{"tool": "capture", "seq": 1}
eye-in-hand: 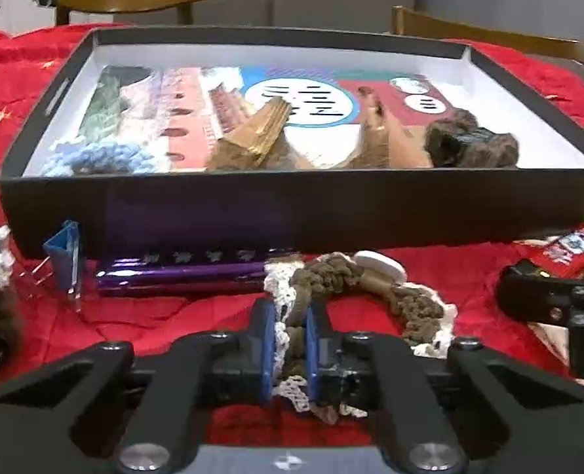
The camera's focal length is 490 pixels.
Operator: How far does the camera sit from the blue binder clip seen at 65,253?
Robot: Approximately 17.3 cm.
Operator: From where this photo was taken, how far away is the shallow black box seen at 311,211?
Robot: Approximately 19.9 cm.
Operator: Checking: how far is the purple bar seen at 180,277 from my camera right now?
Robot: Approximately 18.6 cm.
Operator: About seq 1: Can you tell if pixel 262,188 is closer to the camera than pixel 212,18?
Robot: Yep.
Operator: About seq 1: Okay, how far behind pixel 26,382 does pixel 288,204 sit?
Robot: Approximately 11.7 cm.
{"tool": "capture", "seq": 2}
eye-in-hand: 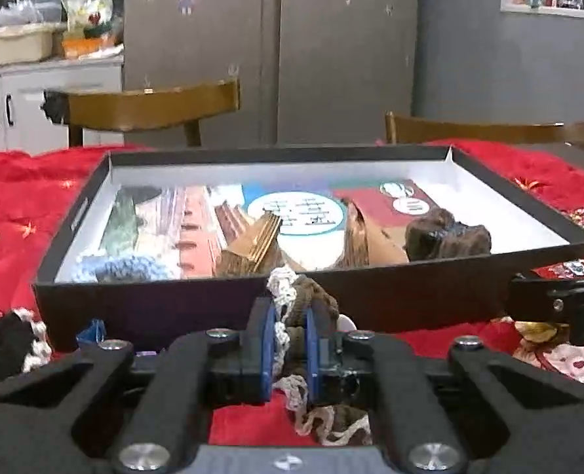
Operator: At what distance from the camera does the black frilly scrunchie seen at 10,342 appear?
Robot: Approximately 17.3 cm.
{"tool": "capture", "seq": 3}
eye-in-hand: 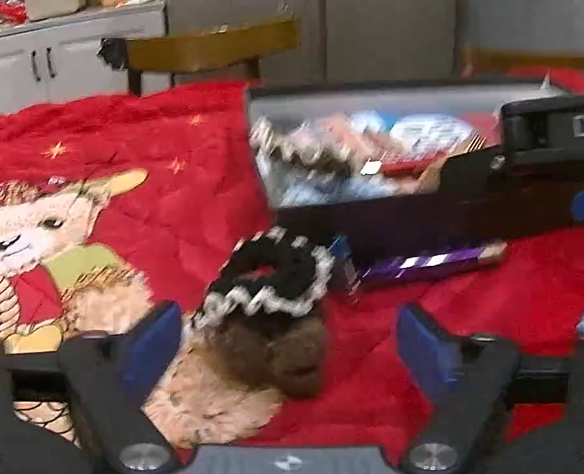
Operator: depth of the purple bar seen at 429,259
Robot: Approximately 25.3 cm.
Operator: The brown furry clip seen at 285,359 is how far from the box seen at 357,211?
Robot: Approximately 9.2 cm.
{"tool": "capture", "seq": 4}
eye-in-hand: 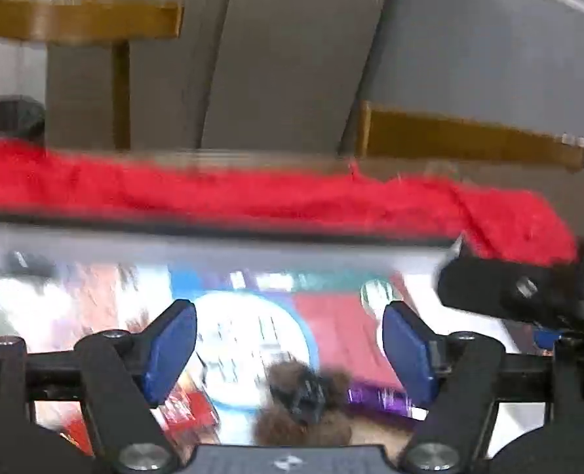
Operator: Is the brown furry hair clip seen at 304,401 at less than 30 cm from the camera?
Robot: Yep.
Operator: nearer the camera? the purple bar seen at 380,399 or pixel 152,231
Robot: The purple bar seen at 380,399.
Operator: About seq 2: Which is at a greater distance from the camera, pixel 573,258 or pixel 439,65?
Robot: Pixel 439,65.
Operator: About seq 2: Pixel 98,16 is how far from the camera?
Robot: Approximately 163.4 cm.
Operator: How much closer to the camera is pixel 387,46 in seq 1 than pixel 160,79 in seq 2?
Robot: 91.8 cm.
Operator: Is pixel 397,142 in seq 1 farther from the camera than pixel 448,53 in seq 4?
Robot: Nope.
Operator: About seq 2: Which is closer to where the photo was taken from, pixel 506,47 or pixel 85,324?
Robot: Pixel 85,324.
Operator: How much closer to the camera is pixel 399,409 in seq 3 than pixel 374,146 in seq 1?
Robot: 4.1 cm.
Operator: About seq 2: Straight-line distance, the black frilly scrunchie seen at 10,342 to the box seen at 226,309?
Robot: Approximately 9.9 cm.
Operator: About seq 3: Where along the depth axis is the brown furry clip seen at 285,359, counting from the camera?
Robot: Approximately 18.2 cm.
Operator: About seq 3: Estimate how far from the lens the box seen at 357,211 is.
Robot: Approximately 24.4 cm.
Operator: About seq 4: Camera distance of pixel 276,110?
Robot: Approximately 140.4 cm.
